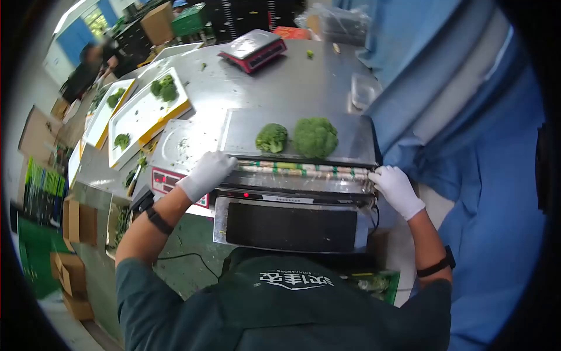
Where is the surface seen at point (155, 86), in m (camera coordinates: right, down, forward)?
(-0.724, -0.493, 0.802)

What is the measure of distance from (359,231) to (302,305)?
35.8 centimetres

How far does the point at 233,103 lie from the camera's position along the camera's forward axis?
2.627 feet

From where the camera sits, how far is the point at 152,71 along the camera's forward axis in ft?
3.391

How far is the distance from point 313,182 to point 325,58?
94.9 cm

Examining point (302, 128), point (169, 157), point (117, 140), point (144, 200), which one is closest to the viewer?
point (144, 200)

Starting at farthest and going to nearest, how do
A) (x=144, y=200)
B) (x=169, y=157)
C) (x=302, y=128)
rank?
(x=169, y=157), (x=302, y=128), (x=144, y=200)

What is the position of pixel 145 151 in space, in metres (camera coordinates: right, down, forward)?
(-0.682, -0.092, 0.747)

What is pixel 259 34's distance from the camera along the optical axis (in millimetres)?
802

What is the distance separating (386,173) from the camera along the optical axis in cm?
39.4

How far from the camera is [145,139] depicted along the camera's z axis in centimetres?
73.6

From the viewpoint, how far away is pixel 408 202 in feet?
1.130

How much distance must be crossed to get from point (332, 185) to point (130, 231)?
0.496 metres

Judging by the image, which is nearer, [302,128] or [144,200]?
[144,200]

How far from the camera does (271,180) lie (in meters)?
0.491

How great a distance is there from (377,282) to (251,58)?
4.233ft

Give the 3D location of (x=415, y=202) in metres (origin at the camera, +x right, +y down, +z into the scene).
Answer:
(0.338, 0.080, 0.339)

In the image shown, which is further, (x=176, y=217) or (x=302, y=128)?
(x=302, y=128)

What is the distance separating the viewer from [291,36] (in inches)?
46.58

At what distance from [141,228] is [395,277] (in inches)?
39.14

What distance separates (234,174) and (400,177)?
0.458 meters

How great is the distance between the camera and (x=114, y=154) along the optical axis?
697 mm
